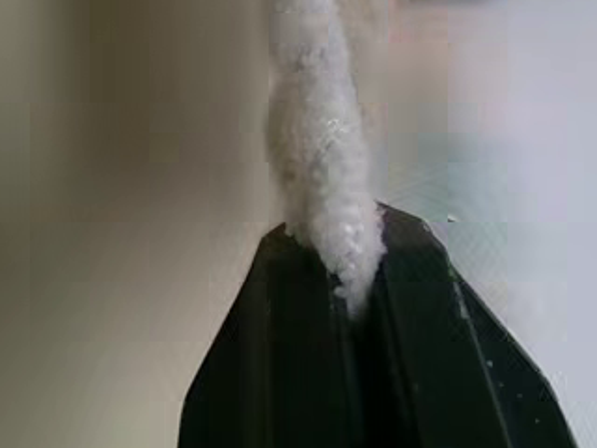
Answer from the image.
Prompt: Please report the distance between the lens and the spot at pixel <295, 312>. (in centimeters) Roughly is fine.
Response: 7 centimeters

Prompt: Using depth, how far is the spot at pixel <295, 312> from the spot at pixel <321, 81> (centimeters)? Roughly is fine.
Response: 3 centimeters

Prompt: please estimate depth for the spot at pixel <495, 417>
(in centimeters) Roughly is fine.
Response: 6 centimeters

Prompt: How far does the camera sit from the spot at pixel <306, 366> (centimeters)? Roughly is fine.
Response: 6 centimeters

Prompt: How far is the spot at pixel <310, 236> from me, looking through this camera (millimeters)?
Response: 74 millimeters

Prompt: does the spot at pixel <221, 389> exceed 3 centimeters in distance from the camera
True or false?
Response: true

